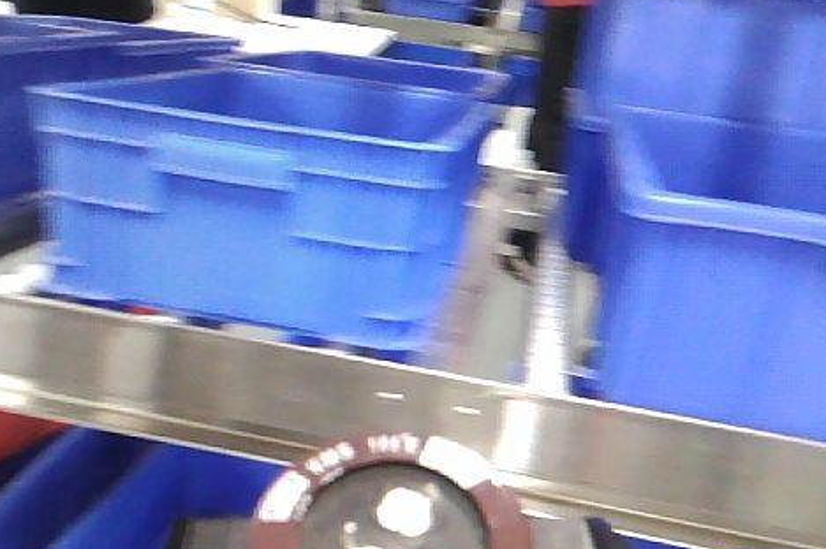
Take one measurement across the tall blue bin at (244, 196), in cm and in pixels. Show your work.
True size ≈ 33.1 cm
Opposite edges: (44, 168), (461, 227)
Size in the image = √((461 - 44)² + (227 - 168)²) = 421 px
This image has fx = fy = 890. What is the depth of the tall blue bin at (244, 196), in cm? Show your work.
Distance = focal length × true size / size in the image = 890 × 33.1 / 421 = 70.0 cm
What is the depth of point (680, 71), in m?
1.00
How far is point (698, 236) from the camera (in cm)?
58.4
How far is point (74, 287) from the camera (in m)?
0.72
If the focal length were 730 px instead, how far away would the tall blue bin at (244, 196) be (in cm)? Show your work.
Distance = focal length × true size / size in the image = 730 × 33.1 / 421 = 57.4 cm
